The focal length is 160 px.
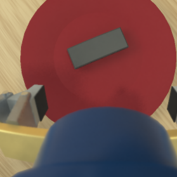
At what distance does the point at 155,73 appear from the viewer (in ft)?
0.71

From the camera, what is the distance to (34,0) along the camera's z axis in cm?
22.8

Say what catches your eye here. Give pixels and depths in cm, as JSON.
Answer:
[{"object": "plate", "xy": [111, 75], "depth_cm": 23.0}, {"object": "block", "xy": [98, 47], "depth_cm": 21.1}]

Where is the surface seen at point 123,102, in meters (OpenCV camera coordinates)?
(0.051, 0.021, 0.229)

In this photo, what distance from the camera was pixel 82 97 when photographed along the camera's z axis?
236 millimetres

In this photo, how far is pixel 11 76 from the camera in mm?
245

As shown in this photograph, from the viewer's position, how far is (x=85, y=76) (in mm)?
232

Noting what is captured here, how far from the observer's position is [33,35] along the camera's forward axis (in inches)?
8.67

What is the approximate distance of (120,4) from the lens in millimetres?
210

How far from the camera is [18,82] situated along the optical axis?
0.805 ft
